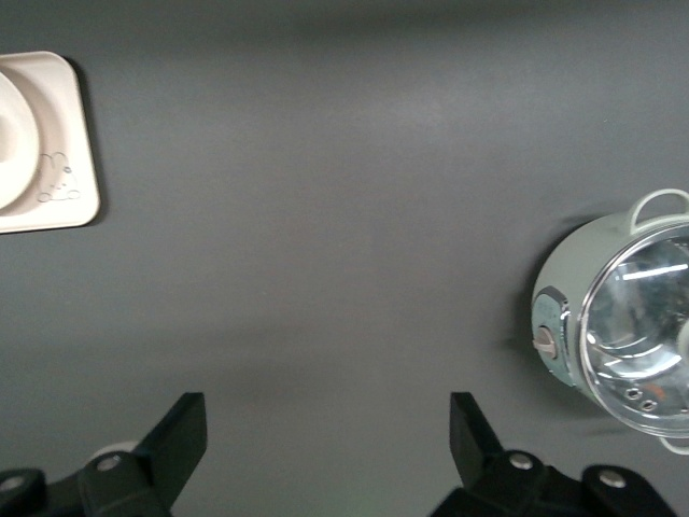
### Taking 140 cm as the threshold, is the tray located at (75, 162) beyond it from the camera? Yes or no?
No.

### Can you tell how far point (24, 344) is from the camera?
60.2 cm.

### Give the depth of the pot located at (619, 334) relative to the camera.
53.1 cm.

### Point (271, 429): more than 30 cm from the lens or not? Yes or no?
Yes.

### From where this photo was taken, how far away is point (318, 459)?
62.5 cm.

